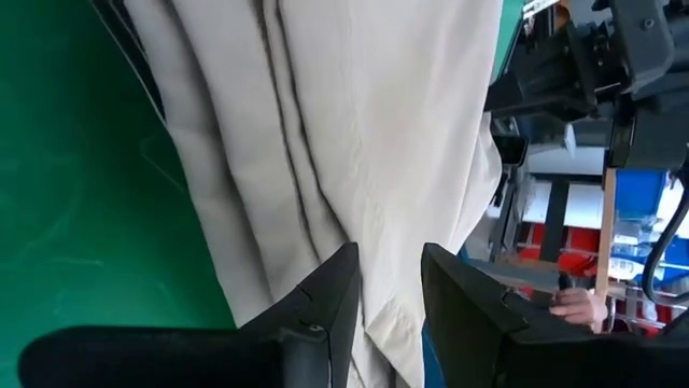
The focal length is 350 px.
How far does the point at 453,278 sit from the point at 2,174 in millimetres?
115

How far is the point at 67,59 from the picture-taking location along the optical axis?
0.096m

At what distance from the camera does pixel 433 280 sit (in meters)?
0.089

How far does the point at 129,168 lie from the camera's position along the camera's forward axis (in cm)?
11.2

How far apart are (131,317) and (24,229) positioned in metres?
0.042

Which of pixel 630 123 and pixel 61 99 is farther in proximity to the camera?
pixel 630 123

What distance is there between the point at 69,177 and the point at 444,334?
0.111 metres

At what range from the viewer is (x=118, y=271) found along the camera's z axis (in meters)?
0.112

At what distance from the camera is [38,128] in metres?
0.093

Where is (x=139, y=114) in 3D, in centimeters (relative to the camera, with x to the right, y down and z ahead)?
(-6.8, -2.7, 11.3)

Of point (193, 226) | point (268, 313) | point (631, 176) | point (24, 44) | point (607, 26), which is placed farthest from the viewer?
point (631, 176)

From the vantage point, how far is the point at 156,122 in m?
0.117

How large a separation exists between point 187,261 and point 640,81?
0.251 metres

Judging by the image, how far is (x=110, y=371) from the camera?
37mm

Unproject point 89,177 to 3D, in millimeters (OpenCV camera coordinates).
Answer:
(-77, -6, 103)

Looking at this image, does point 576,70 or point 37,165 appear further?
point 576,70

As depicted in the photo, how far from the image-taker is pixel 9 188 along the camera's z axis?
0.294 feet

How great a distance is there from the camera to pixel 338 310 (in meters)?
0.065

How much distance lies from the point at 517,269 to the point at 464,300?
2323mm

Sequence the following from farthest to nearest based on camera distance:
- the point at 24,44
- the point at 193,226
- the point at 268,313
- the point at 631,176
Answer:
the point at 631,176 → the point at 193,226 → the point at 24,44 → the point at 268,313

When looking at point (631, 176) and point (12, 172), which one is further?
point (631, 176)

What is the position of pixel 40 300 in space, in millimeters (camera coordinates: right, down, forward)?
(-86, 29, 96)

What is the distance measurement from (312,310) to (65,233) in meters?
0.085
